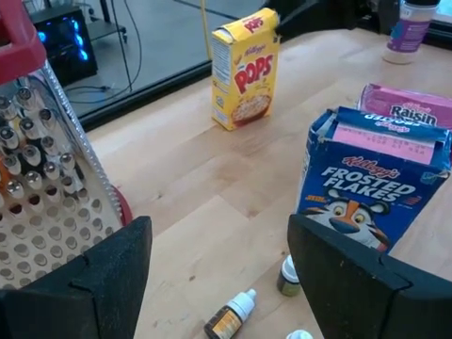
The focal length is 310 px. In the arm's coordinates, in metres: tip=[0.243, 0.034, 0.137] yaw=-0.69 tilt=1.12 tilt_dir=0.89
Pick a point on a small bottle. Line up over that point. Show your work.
Small bottle: at (223, 325)
Going straight down, the gripper lands: below the picture
Offset right in the picture ≈ 0.009 m
Offset up in the picture ≈ 0.010 m
Picture right, in the arm's axes = (cos(yaw), sin(yaw)) = (cos(-0.69), sin(-0.69)) = (0.771, -0.637)
Picture up, in the arm's axes = (-sin(yaw), cos(yaw)) = (0.637, 0.771)
Move = offset right × picture right + offset up × picture up = 0.009 × (0.771, -0.637) + 0.010 × (0.637, 0.771) = (0.013, 0.002) m
Target = tip + move = (0.243, 0.034) + (0.013, 0.002) = (0.256, 0.036) m
Distance to move = √(0.013² + 0.002²) = 0.013 m
Lined up already (within 0.02 m)? 0.013 < 0.02, so yes
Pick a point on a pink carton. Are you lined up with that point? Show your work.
Pink carton: at (430, 109)
Going straight down, the gripper lands: below the picture
Offset right in the picture ≈ 0.158 m
Offset up in the picture ≈ 0.115 m
Picture right, in the arm's axes = (cos(yaw), sin(yaw)) = (cos(-0.69), sin(-0.69)) = (0.771, -0.637)
Picture up, in the arm's axes = (-sin(yaw), cos(yaw)) = (0.637, 0.771)
Move = offset right × picture right + offset up × picture up = 0.158 × (0.771, -0.637) + 0.115 × (0.637, 0.771) = (0.195, -0.012) m
Target = tip + move = (0.243, 0.034) + (0.195, -0.012) = (0.438, 0.022) m
Distance to move = √(0.195² + (-0.012)²) = 0.195 m
Lined up (within 0.02 m)? 0.195 ≥ 0.02, so no
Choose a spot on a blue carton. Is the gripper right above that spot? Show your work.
Blue carton: at (377, 169)
Going straight down, the gripper lands: below the picture
Offset right in the picture ≈ 0.105 m
Offset up in the picture ≈ 0.070 m
Picture right, in the arm's axes = (cos(yaw), sin(yaw)) = (cos(-0.69), sin(-0.69)) = (0.771, -0.637)
Picture up, in the arm's axes = (-sin(yaw), cos(yaw)) = (0.637, 0.771)
Move = offset right × picture right + offset up × picture up = 0.105 × (0.771, -0.637) + 0.070 × (0.637, 0.771) = (0.126, -0.013) m
Target = tip + move = (0.243, 0.034) + (0.126, -0.013) = (0.369, 0.021) m
Distance to move = √(0.126² + (-0.013)²) = 0.127 m
Lined up (within 0.02 m)? 0.127 ≥ 0.02, so no
